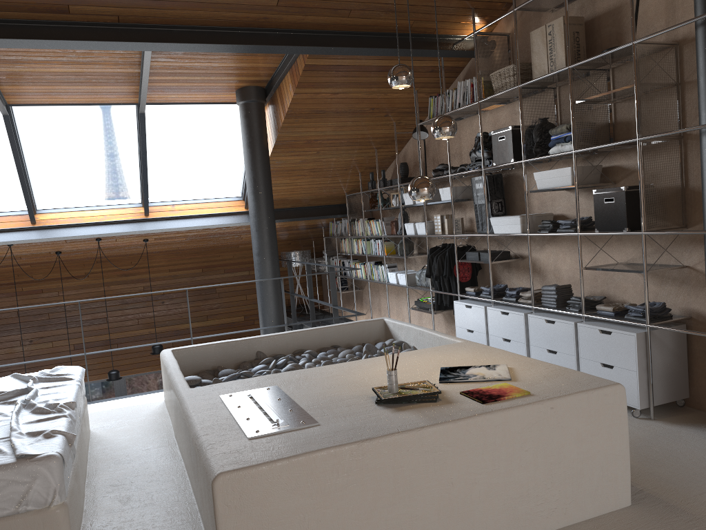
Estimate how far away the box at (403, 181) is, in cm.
711.7
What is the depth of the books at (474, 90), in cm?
553.6
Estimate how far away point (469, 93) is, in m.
5.591
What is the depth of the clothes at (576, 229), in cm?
454.2
